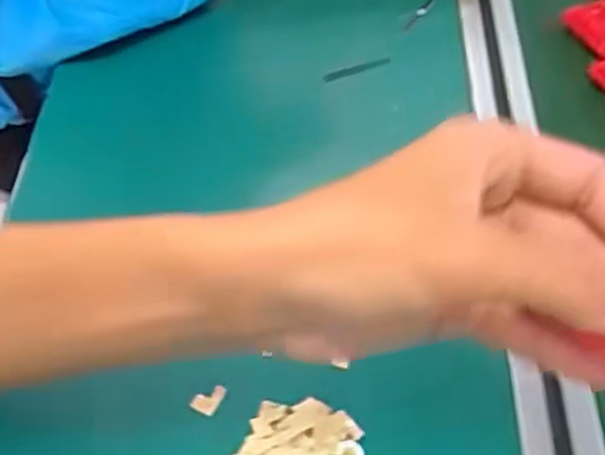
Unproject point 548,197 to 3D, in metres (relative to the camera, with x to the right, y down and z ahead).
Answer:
(0.084, -0.009, 0.283)

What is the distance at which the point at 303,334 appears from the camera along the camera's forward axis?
277 mm

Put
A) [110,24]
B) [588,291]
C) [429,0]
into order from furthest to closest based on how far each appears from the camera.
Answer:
[429,0]
[110,24]
[588,291]

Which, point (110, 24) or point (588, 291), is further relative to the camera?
point (110, 24)

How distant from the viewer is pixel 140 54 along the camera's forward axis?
2.034 feet

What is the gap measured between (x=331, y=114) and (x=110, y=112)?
177mm

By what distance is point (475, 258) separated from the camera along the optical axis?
0.795 feet

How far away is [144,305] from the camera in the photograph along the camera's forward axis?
0.28 meters

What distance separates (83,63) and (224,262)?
1.276 feet

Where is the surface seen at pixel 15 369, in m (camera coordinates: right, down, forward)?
(-0.119, 0.059, 0.315)

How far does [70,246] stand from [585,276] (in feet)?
0.60

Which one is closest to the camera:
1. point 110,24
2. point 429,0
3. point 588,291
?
point 588,291

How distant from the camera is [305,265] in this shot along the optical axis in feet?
0.83

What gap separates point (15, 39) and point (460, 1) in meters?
0.35

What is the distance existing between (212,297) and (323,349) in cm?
4.6

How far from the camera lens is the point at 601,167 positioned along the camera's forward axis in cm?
28.5

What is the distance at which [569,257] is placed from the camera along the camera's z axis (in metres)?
0.24

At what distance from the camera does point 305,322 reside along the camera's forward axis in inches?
10.65

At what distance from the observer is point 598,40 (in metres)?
0.61

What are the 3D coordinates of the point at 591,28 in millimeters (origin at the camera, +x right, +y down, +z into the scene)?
(211, -144, 622)

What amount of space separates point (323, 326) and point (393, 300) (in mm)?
29
